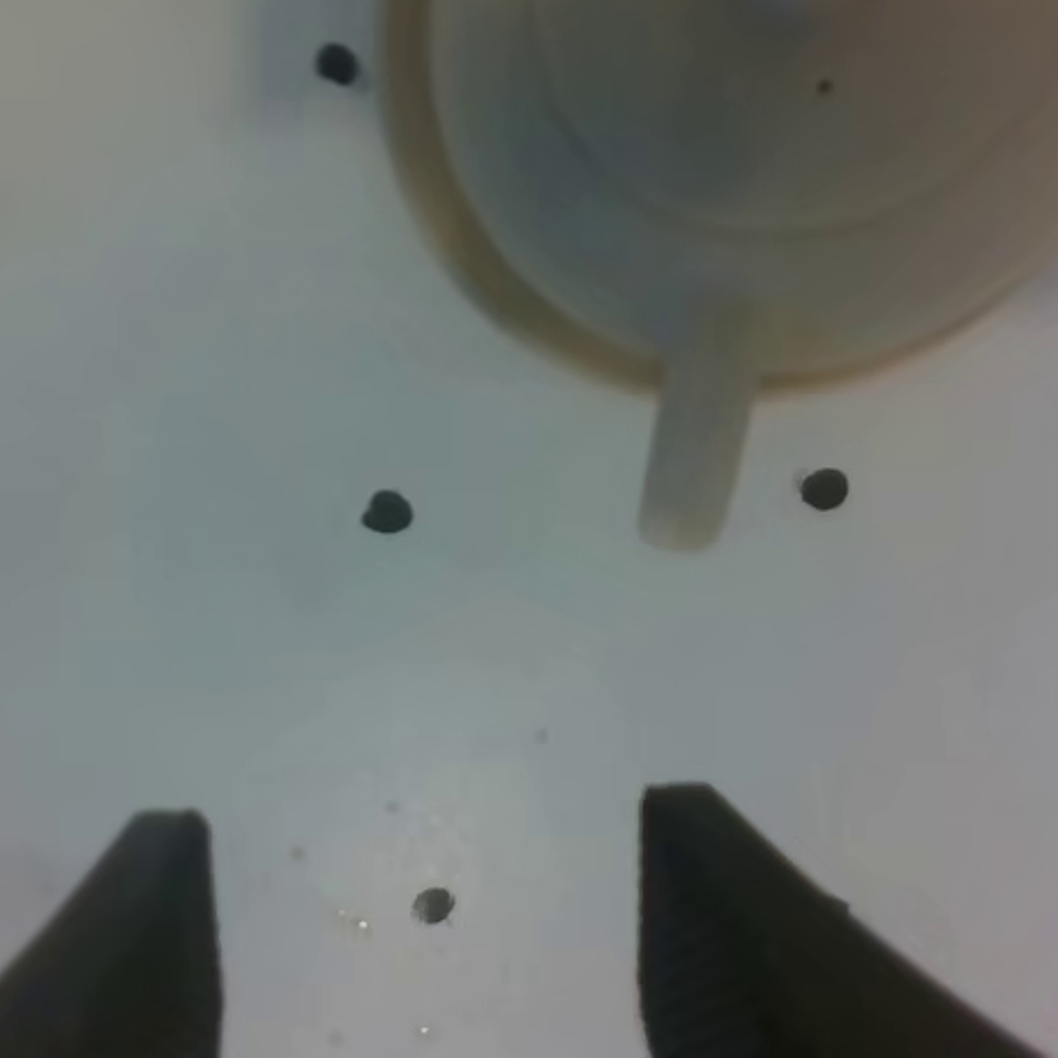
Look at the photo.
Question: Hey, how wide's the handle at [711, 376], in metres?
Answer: 0.011 metres wide.

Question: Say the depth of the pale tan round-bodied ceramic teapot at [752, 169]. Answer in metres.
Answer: Approximately 0.154 metres.

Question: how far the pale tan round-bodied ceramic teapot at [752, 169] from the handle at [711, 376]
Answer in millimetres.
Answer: Just about 24 millimetres.

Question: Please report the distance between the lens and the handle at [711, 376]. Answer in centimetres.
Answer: 16.4 centimetres or so.

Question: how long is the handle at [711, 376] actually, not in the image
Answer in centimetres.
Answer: Estimated 3.0 centimetres.

